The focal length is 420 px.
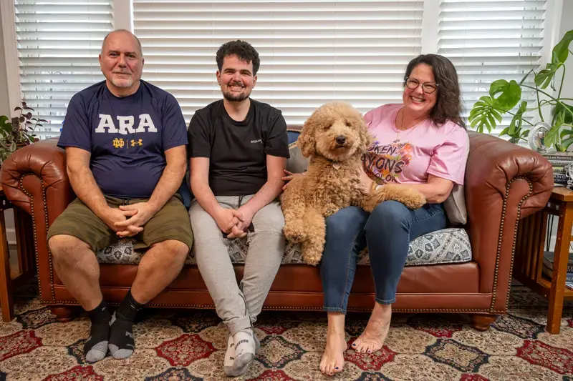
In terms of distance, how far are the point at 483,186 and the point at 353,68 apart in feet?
4.40

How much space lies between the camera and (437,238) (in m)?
1.77

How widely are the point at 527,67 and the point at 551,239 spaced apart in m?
1.16

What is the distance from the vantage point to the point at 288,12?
2711 mm

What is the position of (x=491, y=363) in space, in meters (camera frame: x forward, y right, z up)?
(1.58, 0.77, -0.65)

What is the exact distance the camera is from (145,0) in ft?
8.91

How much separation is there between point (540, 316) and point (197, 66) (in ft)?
7.94

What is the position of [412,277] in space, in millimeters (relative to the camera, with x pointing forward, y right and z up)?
(1770, 530, -368)

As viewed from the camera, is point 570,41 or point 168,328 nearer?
point 168,328

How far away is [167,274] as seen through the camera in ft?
5.46

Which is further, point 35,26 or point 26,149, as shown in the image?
point 35,26

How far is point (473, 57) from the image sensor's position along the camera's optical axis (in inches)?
107

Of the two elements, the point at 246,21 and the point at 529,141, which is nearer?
the point at 529,141

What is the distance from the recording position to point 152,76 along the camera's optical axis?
9.18 ft

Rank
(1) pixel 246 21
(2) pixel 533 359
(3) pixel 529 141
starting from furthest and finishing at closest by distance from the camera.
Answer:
(1) pixel 246 21 → (3) pixel 529 141 → (2) pixel 533 359

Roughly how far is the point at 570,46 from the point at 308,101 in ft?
5.50

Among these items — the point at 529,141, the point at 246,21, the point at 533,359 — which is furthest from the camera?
the point at 246,21

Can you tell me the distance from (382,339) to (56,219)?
1382 mm

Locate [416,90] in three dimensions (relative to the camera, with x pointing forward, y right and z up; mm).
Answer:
(1804, 558, 431)

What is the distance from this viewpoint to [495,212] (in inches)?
68.1

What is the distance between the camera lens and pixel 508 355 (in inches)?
64.4

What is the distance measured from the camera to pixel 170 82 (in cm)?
280

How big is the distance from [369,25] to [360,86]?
383 mm
